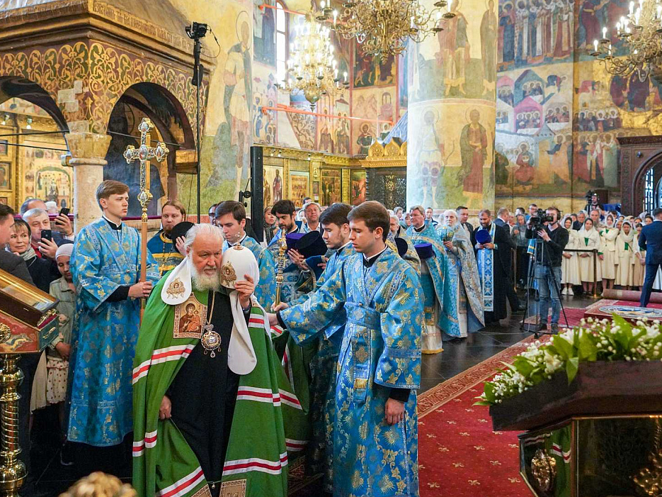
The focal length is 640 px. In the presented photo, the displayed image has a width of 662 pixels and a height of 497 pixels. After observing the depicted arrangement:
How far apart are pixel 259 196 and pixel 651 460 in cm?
641

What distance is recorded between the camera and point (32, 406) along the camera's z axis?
4.68m

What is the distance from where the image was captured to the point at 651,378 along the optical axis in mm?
1445

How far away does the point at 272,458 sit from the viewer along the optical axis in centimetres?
340

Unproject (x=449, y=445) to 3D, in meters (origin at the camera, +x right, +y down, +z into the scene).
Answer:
(0.96, 1.60, 5.17)

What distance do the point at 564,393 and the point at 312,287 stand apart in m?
4.40

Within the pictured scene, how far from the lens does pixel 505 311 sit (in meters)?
11.6

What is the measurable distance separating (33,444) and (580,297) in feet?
44.3

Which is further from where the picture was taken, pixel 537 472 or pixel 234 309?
pixel 234 309

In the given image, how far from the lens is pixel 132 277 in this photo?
4487 mm

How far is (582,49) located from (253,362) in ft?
70.8

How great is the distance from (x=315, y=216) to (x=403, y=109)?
17.2m

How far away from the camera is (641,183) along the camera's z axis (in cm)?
2044

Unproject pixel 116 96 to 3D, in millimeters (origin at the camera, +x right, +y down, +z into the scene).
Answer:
(-1898, -1335, 5557)

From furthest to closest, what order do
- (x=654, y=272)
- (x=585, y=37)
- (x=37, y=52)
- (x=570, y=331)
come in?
1. (x=585, y=37)
2. (x=654, y=272)
3. (x=37, y=52)
4. (x=570, y=331)

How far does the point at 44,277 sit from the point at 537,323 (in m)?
7.90

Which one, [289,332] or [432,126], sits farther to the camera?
[432,126]

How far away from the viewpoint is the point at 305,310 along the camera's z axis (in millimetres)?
3692

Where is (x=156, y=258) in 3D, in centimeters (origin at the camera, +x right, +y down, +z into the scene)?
(-160, 9, 572)

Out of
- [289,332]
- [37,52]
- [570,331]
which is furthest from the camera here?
[37,52]

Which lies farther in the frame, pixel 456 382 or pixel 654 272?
pixel 654 272

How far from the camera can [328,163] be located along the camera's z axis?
69.6 ft

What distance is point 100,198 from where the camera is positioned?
4454 mm
